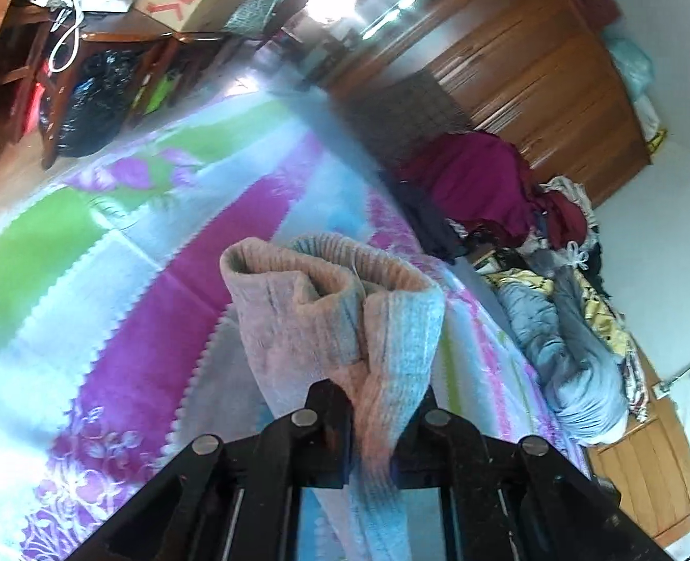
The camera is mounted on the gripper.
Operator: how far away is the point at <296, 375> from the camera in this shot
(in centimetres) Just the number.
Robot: 11.7
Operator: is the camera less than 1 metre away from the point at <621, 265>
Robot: no
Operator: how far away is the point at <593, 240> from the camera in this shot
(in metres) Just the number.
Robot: 1.490
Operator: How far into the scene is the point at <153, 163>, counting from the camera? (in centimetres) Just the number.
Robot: 25.1
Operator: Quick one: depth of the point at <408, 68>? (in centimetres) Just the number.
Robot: 146.9
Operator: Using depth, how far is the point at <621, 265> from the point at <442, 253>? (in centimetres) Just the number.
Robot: 165.4
